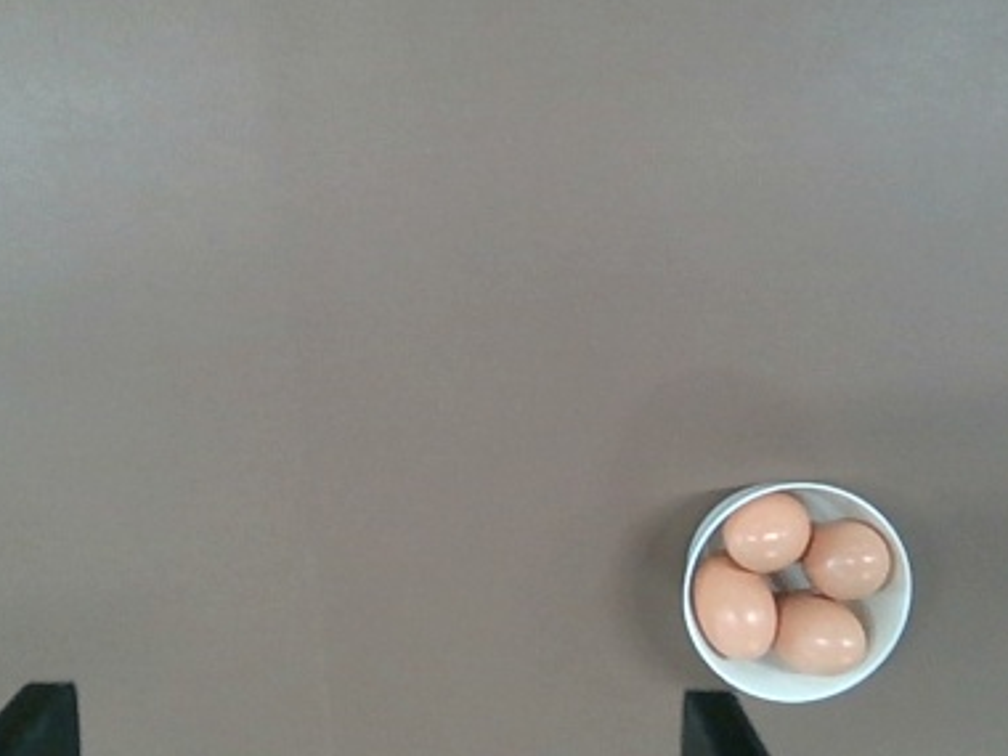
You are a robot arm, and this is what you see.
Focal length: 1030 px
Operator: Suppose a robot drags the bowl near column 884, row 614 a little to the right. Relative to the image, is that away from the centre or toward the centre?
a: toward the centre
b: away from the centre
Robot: b
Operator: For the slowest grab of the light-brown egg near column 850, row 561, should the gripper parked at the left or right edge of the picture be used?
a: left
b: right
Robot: a
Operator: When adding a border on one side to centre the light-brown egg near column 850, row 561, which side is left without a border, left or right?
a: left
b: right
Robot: a
